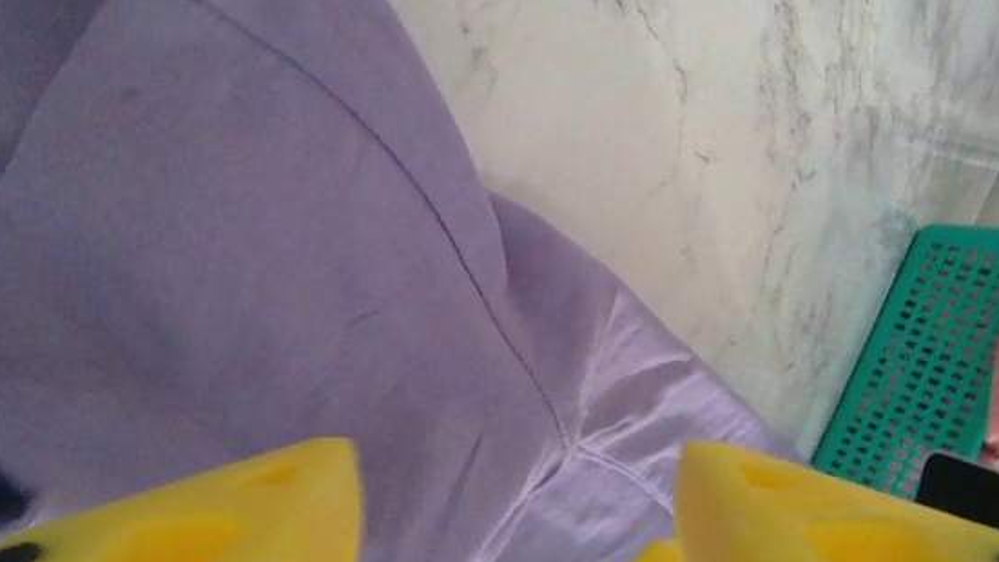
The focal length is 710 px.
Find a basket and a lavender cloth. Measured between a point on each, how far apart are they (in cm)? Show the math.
Basket: at (914, 399), depth ≈ 56.0 cm
Lavender cloth: at (225, 242), depth ≈ 12.9 cm
Gap across the image ≈ 39.1 cm
Depth gap = 56.0 − 12.9 = 43.1 cm
Distance = √(gap across the image² + depth gap²) = √(39.1² + 43.1²) = 58.2 cm
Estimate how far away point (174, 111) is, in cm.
11.3
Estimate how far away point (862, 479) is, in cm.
57.7
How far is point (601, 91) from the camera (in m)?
0.217
